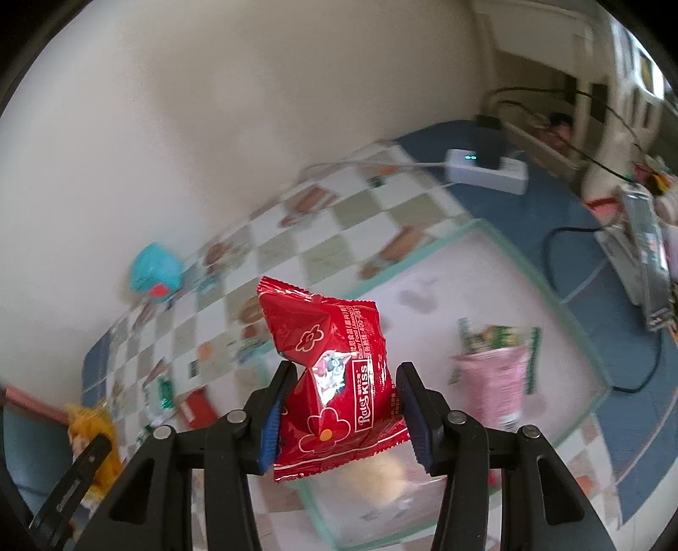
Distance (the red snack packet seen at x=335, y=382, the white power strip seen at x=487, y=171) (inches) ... 13.5
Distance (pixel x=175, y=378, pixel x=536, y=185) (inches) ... 24.6
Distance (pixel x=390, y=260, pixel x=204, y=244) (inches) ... 14.7
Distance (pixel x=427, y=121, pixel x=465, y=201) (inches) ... 9.4
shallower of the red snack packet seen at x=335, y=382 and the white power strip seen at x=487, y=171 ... red snack packet
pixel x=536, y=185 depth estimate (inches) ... 11.0
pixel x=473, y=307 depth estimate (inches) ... 9.6
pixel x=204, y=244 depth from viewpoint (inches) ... 18.1
